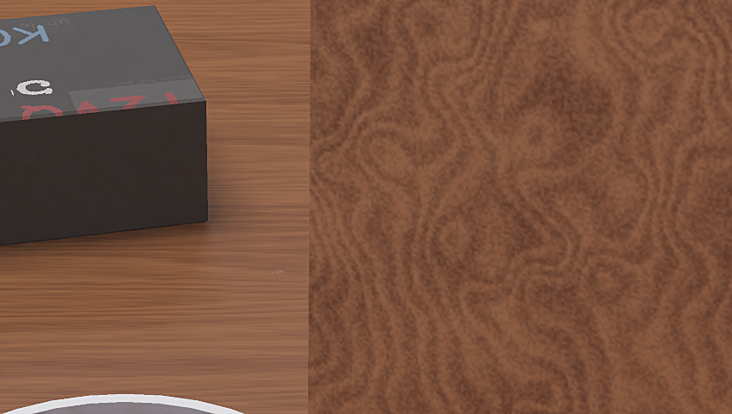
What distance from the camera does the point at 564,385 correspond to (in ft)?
1.12

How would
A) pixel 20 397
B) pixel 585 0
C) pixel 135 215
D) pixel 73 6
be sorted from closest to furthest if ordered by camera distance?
pixel 585 0
pixel 20 397
pixel 135 215
pixel 73 6

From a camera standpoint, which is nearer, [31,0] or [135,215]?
[135,215]

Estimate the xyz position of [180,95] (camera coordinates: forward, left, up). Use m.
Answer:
(0.715, 0.054, 0.032)

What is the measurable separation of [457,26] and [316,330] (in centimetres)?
5.7

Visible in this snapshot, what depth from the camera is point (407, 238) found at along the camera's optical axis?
34.5cm

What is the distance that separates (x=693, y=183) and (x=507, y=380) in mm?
45

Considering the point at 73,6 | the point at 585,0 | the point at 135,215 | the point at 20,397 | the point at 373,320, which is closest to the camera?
the point at 585,0

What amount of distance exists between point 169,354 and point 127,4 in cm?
24.6

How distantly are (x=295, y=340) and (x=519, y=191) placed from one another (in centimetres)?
34.4

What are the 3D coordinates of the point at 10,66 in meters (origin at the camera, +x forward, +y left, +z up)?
(0.731, 0.105, 0.042)

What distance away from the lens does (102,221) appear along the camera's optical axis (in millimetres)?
722

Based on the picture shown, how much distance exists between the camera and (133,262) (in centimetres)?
71.0

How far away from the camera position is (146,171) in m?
0.72

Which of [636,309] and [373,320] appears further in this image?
[373,320]

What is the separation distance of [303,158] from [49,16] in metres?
0.09

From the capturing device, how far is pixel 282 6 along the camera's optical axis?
88.1 centimetres

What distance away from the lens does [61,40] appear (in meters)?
0.75

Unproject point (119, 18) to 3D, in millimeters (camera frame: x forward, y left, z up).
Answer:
(765, 76, 59)

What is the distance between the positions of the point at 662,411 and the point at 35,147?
1.303 ft

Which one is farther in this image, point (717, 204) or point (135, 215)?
point (135, 215)

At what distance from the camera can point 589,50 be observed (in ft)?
1.04

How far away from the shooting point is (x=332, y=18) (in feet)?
1.10
